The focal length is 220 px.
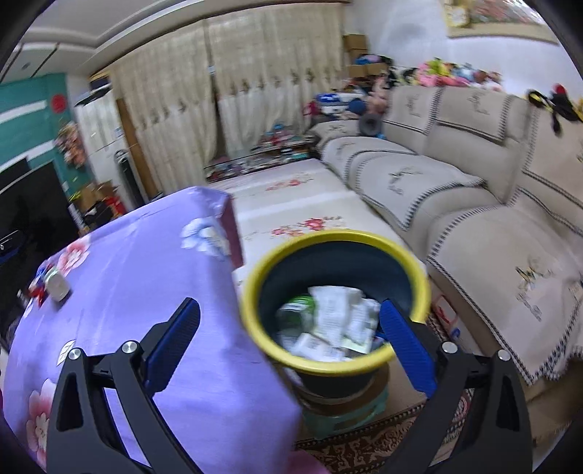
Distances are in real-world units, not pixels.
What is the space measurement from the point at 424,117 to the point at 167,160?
2815 mm

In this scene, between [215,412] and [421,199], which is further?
[421,199]

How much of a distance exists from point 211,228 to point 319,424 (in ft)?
1.704

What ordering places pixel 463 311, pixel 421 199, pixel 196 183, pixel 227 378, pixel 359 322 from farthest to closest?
pixel 196 183
pixel 421 199
pixel 463 311
pixel 359 322
pixel 227 378

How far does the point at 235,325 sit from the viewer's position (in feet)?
0.659

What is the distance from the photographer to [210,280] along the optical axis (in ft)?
0.803

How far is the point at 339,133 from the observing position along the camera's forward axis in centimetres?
180.2

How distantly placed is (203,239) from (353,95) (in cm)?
223.8

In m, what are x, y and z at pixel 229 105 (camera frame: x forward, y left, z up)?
(2.314, 0.733, 1.616)

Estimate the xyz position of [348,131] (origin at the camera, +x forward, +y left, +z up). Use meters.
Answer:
(1.805, -0.533, 0.962)

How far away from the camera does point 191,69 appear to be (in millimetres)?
1896

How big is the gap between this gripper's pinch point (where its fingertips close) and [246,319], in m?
0.134

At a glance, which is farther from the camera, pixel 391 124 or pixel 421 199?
pixel 391 124

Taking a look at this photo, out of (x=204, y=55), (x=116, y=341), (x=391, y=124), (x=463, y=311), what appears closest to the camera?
(x=116, y=341)

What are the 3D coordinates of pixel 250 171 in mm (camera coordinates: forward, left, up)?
(2373, 436, 741)

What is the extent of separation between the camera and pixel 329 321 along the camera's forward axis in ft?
1.021

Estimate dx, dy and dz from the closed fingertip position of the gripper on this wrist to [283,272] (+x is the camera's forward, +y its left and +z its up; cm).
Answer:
(21.3, 1.0, -1.6)

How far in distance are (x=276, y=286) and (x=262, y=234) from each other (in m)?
0.949

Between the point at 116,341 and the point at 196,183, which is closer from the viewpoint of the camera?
the point at 116,341

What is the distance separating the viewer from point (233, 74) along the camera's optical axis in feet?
6.796

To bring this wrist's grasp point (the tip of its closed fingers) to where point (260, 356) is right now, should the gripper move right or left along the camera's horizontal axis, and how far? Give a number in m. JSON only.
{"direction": "left", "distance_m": 0.028}

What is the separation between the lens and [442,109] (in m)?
1.040

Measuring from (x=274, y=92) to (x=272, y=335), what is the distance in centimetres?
271.4

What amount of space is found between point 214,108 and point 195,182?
0.976 m

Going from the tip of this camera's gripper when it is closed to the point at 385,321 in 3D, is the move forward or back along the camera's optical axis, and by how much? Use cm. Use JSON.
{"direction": "back", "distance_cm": 3.0}

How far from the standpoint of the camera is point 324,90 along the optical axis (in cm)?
229.9

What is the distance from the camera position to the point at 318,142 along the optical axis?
6.779ft
